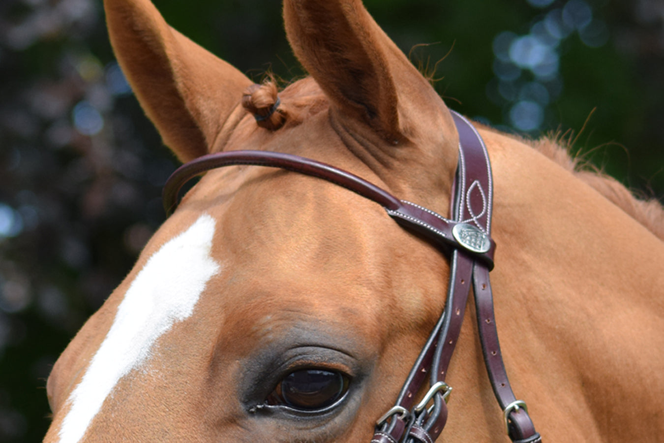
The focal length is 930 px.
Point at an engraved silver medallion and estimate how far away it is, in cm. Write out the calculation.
Location: (471, 237)
Opposite edges: (453, 227), (490, 248)
Apparent span = √((490 − 453)² + (248 − 227)²) = 43 px
True span ≈ 2.1 cm
Distance from the camera = focal length × true span ÷ apparent span = 930 × 2.1 ÷ 43 = 45.4 cm
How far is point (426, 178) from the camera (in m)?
0.474
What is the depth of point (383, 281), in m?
0.438
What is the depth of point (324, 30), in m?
0.455
